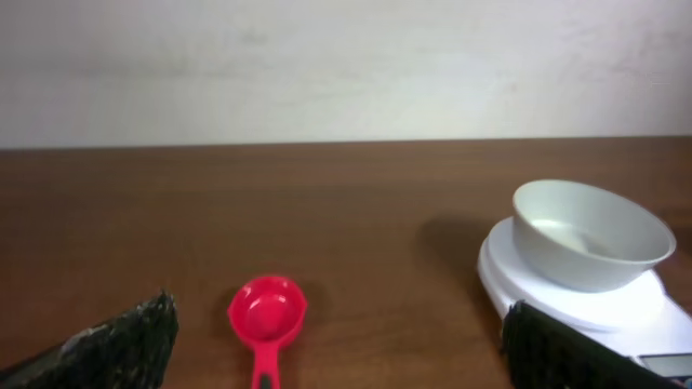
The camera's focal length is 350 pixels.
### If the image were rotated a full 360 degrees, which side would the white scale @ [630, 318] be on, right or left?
right

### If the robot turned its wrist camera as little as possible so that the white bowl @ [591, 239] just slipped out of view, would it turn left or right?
left

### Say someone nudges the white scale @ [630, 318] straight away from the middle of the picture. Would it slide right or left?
right

